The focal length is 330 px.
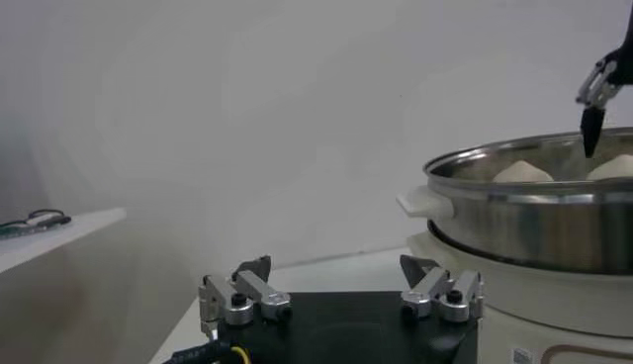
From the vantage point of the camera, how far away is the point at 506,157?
46.5cm

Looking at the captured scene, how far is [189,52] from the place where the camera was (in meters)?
0.645

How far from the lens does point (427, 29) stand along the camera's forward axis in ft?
2.103

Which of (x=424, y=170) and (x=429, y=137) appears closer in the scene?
(x=424, y=170)

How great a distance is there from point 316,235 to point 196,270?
0.280 meters

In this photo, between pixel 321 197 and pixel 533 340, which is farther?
pixel 321 197

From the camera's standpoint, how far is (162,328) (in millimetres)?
754

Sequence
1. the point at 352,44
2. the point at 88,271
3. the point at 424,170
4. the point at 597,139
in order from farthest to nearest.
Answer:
the point at 88,271
the point at 352,44
the point at 597,139
the point at 424,170

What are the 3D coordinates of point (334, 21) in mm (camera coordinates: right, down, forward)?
(36, -325, 637)

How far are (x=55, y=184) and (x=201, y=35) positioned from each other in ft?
1.453

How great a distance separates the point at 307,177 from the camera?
69.2cm

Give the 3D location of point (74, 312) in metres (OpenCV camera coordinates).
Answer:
(-0.555, 0.286, 0.742)

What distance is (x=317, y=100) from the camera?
663mm

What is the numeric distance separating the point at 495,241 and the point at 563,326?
81 mm

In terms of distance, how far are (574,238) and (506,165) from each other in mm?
251

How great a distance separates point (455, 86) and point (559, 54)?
0.214m

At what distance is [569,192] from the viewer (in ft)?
0.765

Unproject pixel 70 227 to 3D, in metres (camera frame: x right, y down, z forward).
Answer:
(-0.386, 0.062, 0.507)

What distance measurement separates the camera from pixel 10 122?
66.5cm

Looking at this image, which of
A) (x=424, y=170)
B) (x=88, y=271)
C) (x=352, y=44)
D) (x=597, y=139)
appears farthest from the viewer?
(x=88, y=271)

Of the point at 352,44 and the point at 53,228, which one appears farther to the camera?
the point at 352,44

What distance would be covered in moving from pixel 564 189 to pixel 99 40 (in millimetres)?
788

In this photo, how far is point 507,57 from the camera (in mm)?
650
